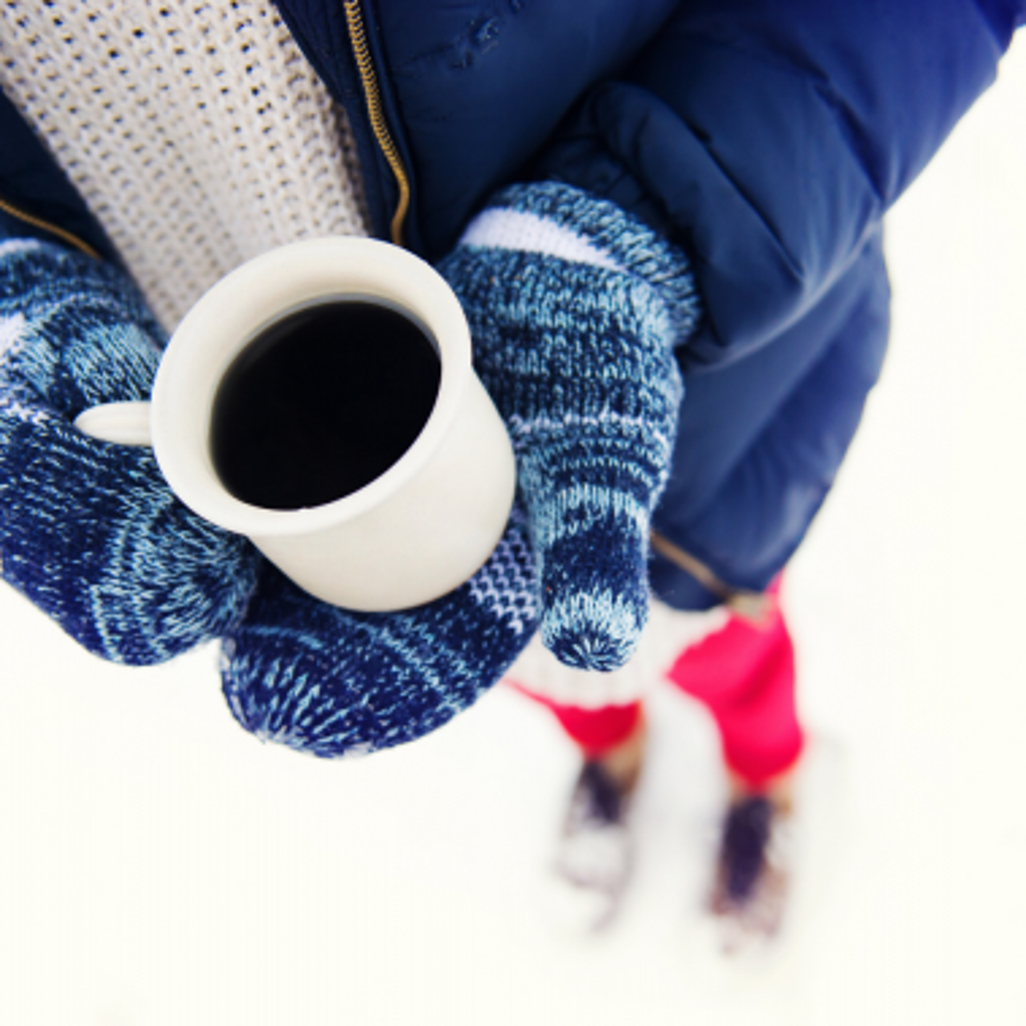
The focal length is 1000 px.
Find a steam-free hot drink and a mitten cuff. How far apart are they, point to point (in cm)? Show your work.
Steam-free hot drink: pixel (323, 404), depth: about 29.5 cm
Mitten cuff: pixel (588, 242), depth: about 31.5 cm
Gap across the image: about 9.6 cm
Depth gap = 31.5 - 29.5 = 2.0 cm
Distance = sqrt(gap across the image^2 + depth gap^2) = sqrt(9.6^2 + 2.0^2) = 9.8 cm
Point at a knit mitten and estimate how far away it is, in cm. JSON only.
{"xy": [580, 393], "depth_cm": 30.2}
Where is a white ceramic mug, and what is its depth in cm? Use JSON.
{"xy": [369, 521], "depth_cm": 24.9}
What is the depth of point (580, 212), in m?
0.32
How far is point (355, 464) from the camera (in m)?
0.28
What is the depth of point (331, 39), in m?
0.27
